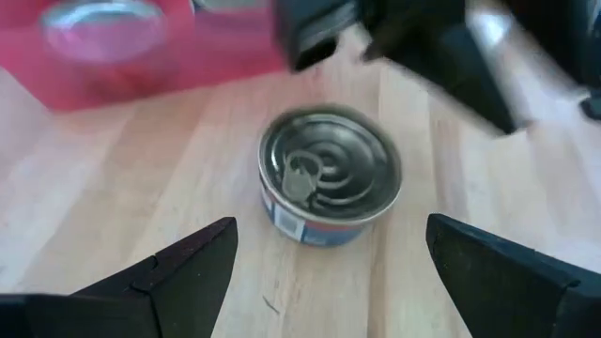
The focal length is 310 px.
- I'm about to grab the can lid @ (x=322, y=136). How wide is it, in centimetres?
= 8
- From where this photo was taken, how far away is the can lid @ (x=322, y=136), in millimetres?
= 178
